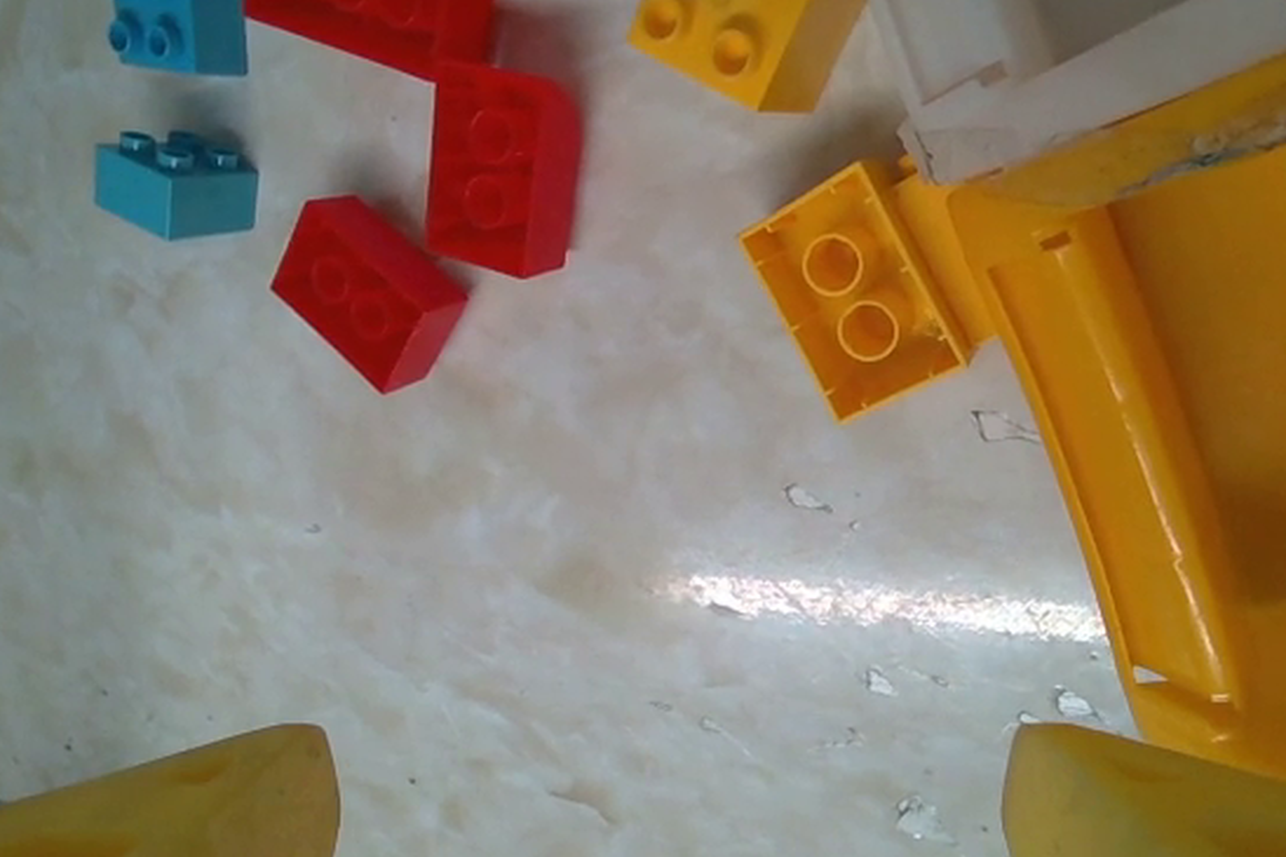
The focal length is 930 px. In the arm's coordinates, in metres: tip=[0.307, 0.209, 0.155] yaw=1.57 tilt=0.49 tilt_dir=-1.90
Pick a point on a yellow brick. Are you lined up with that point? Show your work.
Yellow brick: pixel (749, 10)
Spot straight below the gripper: (940, 407)
Offset right in the image ≈ -0.034 m
Offset up in the image ≈ 0.084 m
Image right, in the arm's axes = (cos(yaw), sin(yaw)) = (cos(1.57), sin(1.57)) = (0.001, 1.000)
Image up, in the arm's axes = (-sin(yaw), cos(yaw)) = (-1.000, 0.001)
Move = offset right * image right + offset up * image up = -0.034 * (0.001, 1.000) + 0.084 * (-1.000, 0.001) = (-0.084, -0.034) m
New position = tip + move = (0.307, 0.209) + (-0.084, -0.034) = (0.223, 0.175) m
Distance to move = sqrt((-0.084)^2 + (-0.034)^2) = 0.091 m
Lined up (within 0.02 m)? 0.091 >= 0.02, so no
